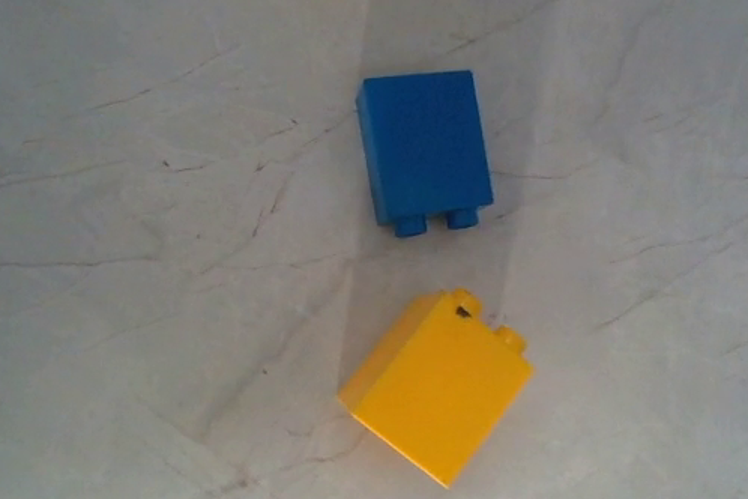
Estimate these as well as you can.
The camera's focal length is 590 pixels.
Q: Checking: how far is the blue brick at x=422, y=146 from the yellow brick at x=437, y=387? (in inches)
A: 2.6 in
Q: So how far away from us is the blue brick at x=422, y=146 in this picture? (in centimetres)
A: 16.2 cm
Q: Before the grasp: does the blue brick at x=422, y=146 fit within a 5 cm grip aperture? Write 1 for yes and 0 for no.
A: 1
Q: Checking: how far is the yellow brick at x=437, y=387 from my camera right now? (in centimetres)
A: 14.7 cm
